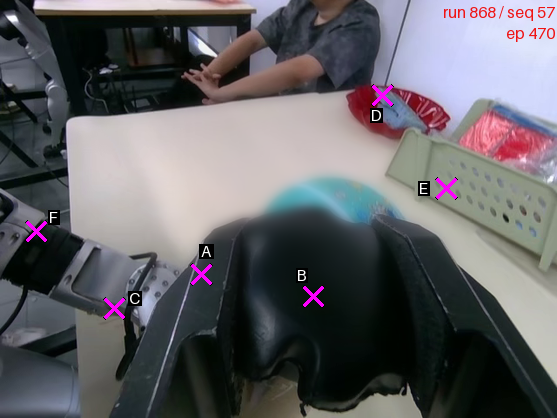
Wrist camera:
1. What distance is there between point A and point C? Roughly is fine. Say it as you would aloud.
Twenty-nine centimetres.
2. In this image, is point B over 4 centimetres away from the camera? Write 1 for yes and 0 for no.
1
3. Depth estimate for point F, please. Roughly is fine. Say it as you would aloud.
Twenty-nine centimetres.
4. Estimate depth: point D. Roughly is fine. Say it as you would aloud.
Eighty-four centimetres.
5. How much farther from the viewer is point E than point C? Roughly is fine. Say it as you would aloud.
Twenty-five centimetres.
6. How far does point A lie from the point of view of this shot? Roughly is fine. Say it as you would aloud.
Seven centimetres.
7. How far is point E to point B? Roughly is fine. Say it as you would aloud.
Fifty-seven centimetres.
